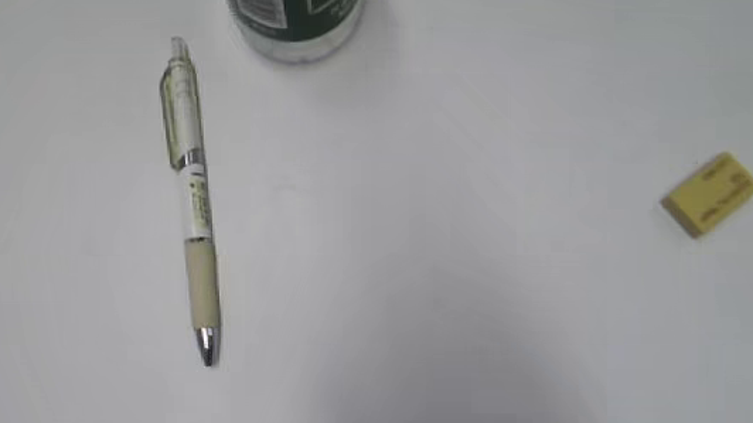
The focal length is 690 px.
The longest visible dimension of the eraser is 34mm.
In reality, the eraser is 23mm wide.
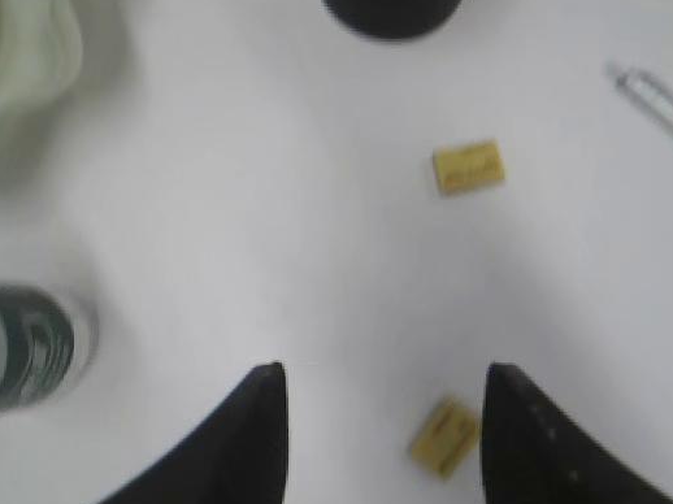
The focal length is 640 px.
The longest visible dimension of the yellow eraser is 34mm.
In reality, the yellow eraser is 23mm wide.
